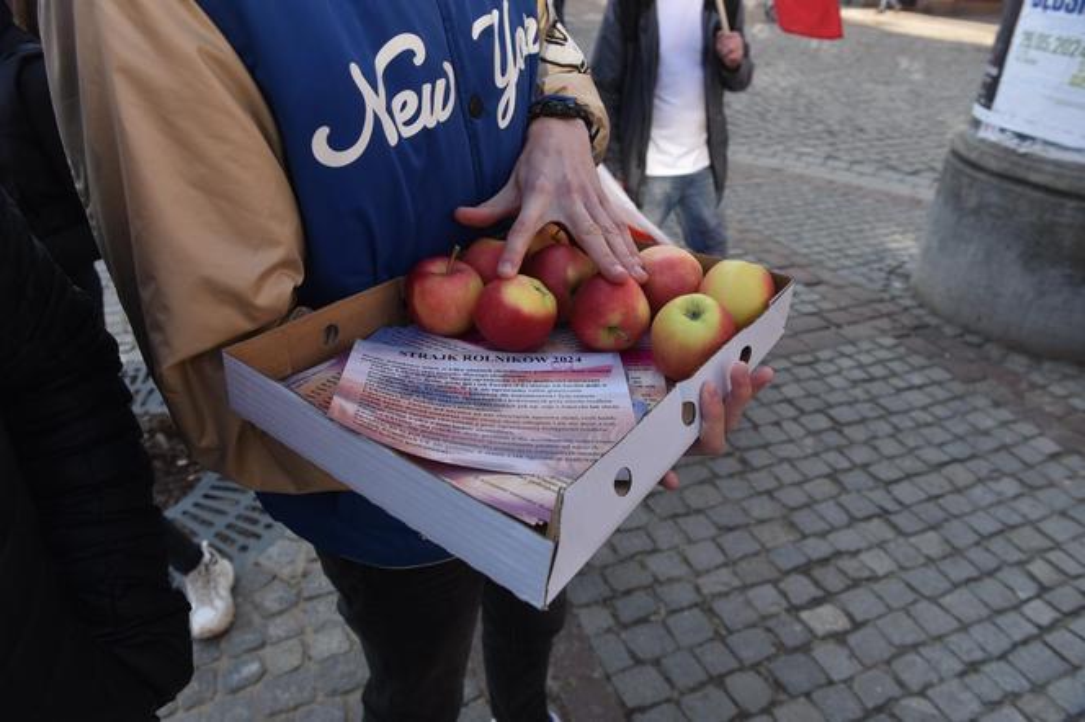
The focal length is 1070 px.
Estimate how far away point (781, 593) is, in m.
1.896
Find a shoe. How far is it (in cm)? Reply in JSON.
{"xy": [209, 595], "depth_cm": 178.9}
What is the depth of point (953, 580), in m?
1.941
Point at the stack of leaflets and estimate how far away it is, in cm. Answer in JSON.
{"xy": [487, 409], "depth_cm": 85.1}
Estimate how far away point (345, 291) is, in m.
0.962
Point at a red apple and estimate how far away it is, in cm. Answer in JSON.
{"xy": [688, 334], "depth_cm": 94.0}
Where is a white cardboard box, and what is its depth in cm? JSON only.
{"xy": [440, 497], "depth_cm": 75.8}
